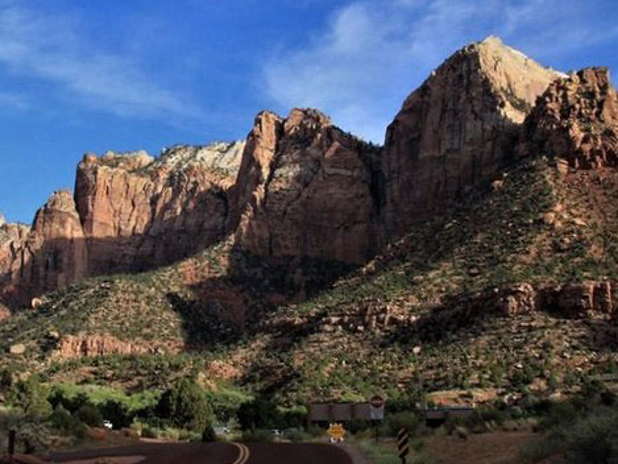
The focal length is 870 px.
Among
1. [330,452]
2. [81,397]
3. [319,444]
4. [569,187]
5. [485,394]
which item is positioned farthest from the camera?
[569,187]

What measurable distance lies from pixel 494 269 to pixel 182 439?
2845 centimetres

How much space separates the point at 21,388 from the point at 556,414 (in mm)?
44363

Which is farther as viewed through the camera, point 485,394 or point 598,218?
point 598,218

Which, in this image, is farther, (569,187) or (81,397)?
(569,187)

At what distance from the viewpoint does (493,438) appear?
34155 millimetres

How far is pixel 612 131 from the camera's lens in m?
81.1

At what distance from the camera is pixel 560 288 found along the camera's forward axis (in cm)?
6526

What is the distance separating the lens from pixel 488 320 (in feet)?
214

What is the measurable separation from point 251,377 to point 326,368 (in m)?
11.4

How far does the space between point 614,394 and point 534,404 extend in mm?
6898

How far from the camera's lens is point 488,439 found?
34.0 metres

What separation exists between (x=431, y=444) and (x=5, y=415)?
19590mm

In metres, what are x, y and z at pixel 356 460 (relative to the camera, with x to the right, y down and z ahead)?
(1.71, 8.46, 33.08)

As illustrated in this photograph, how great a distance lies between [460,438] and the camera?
120 feet

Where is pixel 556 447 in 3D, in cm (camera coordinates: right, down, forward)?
(579, 506, 2151)

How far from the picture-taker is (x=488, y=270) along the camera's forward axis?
70560 mm

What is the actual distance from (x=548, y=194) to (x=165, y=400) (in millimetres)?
36344

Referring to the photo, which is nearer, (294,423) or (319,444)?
(319,444)

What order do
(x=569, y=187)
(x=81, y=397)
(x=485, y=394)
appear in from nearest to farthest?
(x=485, y=394) → (x=81, y=397) → (x=569, y=187)

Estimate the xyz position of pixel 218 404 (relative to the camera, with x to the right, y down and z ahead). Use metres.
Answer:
(-7.52, 14.12, 71.96)

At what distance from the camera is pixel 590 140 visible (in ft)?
263

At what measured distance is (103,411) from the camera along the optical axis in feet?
210
